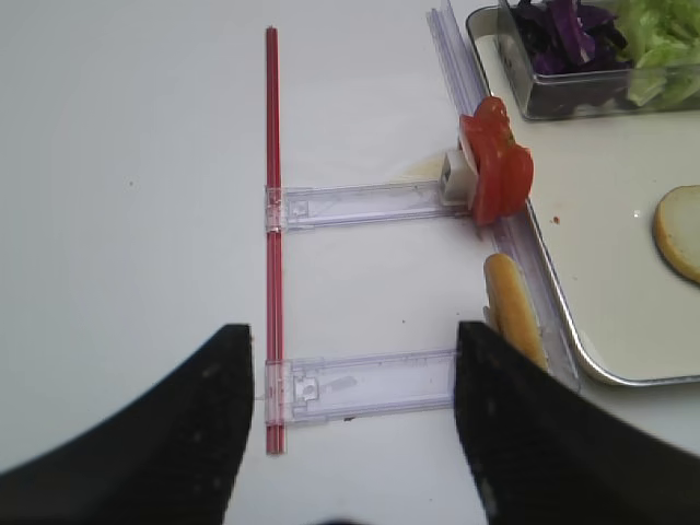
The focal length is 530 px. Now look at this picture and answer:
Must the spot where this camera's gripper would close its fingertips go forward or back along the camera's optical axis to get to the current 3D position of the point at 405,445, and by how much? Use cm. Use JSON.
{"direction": "forward", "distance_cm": 19.3}

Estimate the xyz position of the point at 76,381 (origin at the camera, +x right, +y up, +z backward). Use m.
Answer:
(-0.173, -0.091, -0.340)

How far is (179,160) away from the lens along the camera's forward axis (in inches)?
17.35

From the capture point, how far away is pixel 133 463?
6.5 cm

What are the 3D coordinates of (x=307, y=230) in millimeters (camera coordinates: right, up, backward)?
(-33, 5, -400)

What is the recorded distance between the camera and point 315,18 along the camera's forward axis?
21.39 inches

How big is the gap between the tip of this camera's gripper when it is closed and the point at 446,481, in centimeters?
21.9

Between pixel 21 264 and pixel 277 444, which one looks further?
pixel 21 264

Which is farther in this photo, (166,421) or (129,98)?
(129,98)

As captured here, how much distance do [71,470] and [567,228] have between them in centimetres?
38.5

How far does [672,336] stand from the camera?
0.347m

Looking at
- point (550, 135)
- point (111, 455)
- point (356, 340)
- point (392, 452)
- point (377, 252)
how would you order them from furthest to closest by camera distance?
point (550, 135) → point (377, 252) → point (356, 340) → point (392, 452) → point (111, 455)

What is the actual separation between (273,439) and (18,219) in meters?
0.264

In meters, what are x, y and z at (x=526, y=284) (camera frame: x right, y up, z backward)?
(0.121, -0.033, -0.371)

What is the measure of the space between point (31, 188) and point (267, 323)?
9.02 inches

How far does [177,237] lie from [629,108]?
15.06 inches

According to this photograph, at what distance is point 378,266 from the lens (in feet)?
1.252

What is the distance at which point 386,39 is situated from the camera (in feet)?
1.714

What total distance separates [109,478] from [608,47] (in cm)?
49.9

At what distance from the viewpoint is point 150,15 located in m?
0.549

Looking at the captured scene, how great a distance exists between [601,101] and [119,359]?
1.360 ft

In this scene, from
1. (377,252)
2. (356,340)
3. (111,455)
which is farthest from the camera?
(377,252)

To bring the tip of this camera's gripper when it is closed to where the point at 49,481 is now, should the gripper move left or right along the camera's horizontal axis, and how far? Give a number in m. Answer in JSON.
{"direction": "left", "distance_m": 0.035}

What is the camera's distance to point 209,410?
3.49 inches

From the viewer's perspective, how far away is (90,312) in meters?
0.366

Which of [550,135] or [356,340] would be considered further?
[550,135]

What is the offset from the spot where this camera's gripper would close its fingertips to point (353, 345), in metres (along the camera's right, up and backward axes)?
(0.000, -0.042, -0.228)
